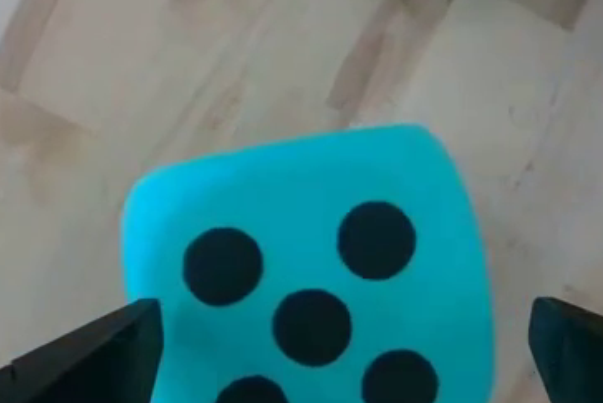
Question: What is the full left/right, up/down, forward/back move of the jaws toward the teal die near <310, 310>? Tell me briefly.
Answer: Roughly 0.8 centimetres left, 0.0 centimetres up and 0.2 centimetres forward.

